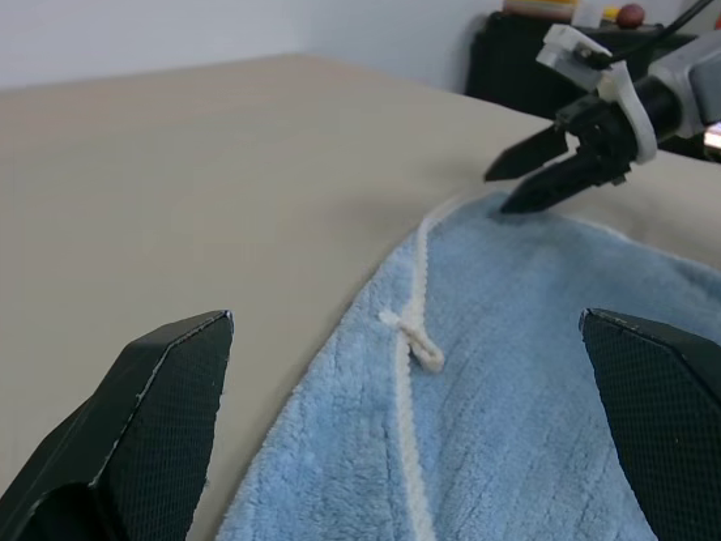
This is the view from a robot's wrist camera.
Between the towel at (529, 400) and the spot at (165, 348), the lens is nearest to the spot at (165, 348).
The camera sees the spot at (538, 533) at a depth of 7 inches.
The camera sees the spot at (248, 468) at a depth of 7 inches.
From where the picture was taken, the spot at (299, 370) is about 9 inches away.
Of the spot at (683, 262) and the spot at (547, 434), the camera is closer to the spot at (547, 434).
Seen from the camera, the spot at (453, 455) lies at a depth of 8 inches.
